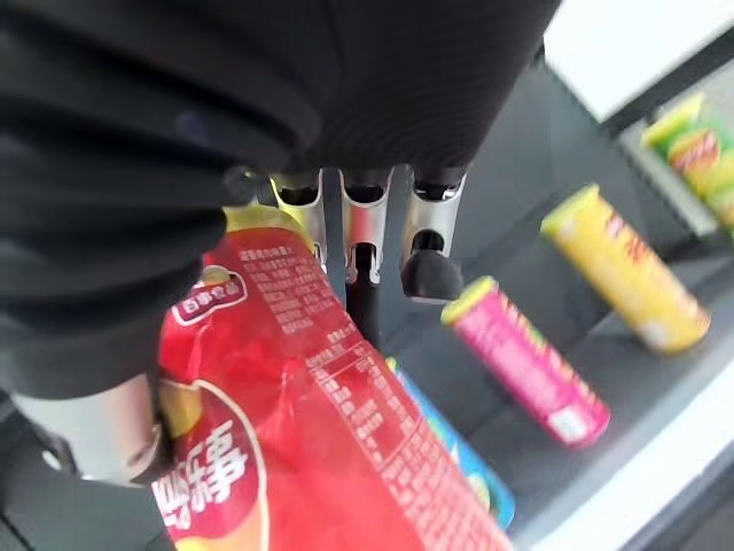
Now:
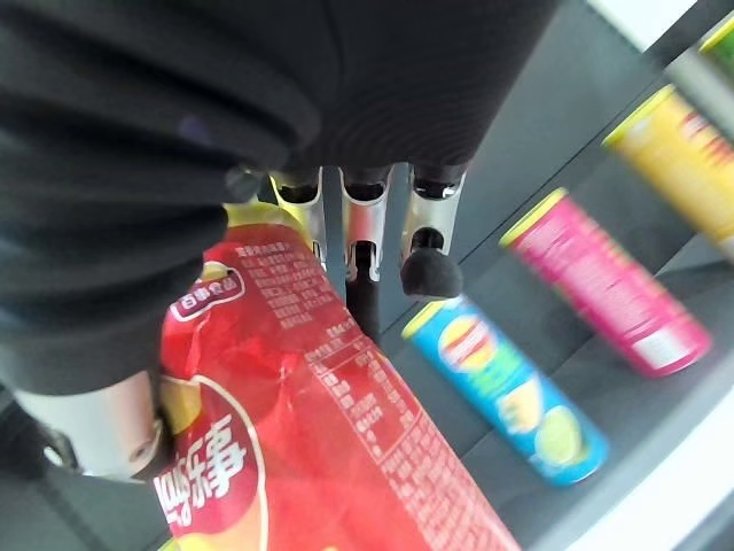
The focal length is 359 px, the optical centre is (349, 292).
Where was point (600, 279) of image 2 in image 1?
[519, 362]
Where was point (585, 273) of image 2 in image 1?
[507, 356]
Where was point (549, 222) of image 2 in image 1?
[479, 309]
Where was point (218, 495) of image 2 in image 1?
moved
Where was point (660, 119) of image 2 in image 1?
[587, 217]
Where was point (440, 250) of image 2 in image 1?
on the gripper
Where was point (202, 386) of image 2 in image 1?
moved
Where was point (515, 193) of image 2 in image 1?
[468, 252]
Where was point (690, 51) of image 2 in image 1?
[643, 126]
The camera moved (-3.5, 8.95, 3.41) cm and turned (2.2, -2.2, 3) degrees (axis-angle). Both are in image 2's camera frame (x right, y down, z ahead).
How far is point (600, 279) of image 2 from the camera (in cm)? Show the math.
Match in image 1: (519, 362)
Lens distortion: small
Corrected for the turn = (519, 362) rotated by (-2.2, 2.2, -3) degrees = (542, 368)
Disparity in y = 368 - 279 = 89 px
Pixels from centre = 368 - 292 = 76 px
Depth = (focal length · move down - pixels from centre · move ahead) / disparity = (359 · 8.95 - 76 · 3.41) / 89 = (3213.05 - 259.16) / 89 = 2953.89 / 89 = 33.2 cm
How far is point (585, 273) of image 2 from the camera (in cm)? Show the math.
Match in image 1: (507, 356)
Lens distortion: small
Corrected for the turn = (507, 356) rotated by (-2.2, 2.2, -3) degrees = (529, 363)
Disparity in y = 363 - 273 = 90 px
Pixels from centre = 363 - 292 = 71 px
Depth = (focal length · move down - pixels from centre · move ahead) / disparity = (359 · 8.95 - 71 · 3.41) / 90 = (3213.05 - 242.11) / 90 = 2970.94 / 90 = 33.0 cm
